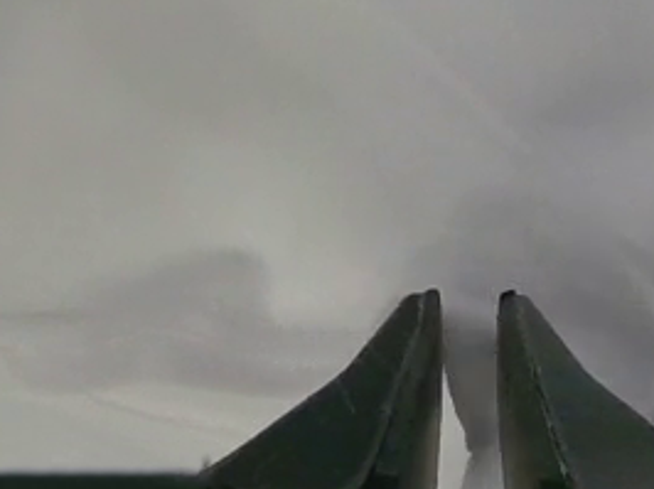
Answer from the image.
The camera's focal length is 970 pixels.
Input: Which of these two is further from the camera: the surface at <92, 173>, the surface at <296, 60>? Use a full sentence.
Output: Between the surface at <92, 173> and the surface at <296, 60>, the more distant from the lens is the surface at <92, 173>.
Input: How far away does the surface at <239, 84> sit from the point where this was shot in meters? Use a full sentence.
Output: The z-distance from the camera to the surface at <239, 84> is 0.179 metres.
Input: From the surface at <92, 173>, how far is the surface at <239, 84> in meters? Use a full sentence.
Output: As the crow flies, the surface at <92, 173> to the surface at <239, 84> is 0.040 metres.
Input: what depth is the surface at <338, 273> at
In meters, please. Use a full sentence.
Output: The distance between the lens and the surface at <338, 273> is 0.183 metres.
